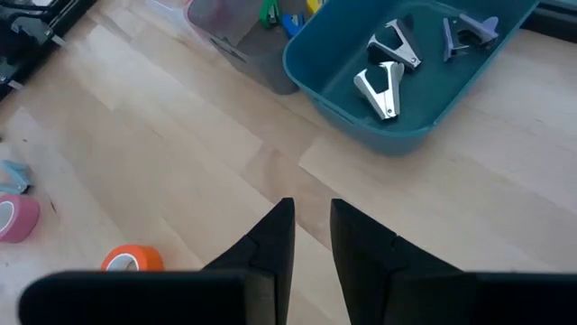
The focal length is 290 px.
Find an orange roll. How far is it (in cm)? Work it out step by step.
Position in the image: (139, 255)
Opposite edges: (105, 257), (160, 257)
Size in the image = 160 - 105 = 55 px
Physical size ~ 5.6 cm
Distance = focal length * physical size / size in the image = 290 * 5.6 / 55 = 29.5 cm
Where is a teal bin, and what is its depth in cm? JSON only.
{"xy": [325, 58], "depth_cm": 30.4}
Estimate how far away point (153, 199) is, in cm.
34.9
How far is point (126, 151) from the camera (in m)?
0.390
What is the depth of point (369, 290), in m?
0.071
